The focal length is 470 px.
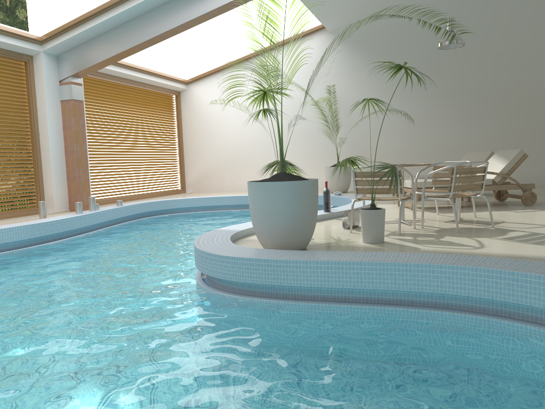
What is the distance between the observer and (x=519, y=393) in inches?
82.8

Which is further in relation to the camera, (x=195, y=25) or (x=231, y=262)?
(x=195, y=25)

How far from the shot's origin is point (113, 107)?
11.5 meters

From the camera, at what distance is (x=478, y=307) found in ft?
10.5

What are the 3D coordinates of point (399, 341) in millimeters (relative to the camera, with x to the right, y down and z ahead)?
(740, 799, 2753)

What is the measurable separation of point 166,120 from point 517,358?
40.9ft

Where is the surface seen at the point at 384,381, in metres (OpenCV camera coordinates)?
(0.54, 0.85, 2.27)

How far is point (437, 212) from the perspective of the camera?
6510 mm

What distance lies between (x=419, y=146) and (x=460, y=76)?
1882 mm

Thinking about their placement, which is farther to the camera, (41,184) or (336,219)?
(41,184)

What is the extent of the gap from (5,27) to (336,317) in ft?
25.8

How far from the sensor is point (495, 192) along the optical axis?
7.94 m

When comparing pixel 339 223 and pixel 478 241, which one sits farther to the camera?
pixel 339 223

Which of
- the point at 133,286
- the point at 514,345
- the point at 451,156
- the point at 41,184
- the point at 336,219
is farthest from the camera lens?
the point at 451,156

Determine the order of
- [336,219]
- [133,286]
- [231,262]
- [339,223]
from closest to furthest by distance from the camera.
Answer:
[231,262] < [133,286] < [339,223] < [336,219]

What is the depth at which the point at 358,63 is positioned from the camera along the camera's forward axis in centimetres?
1212

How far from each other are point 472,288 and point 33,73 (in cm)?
880

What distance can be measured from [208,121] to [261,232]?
394 inches

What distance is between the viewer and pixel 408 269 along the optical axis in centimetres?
330

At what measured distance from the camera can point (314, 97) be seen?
41.3 feet

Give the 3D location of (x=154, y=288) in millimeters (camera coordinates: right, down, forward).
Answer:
(-1043, 746, 4175)

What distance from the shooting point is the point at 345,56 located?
1222cm

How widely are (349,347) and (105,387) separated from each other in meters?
1.32
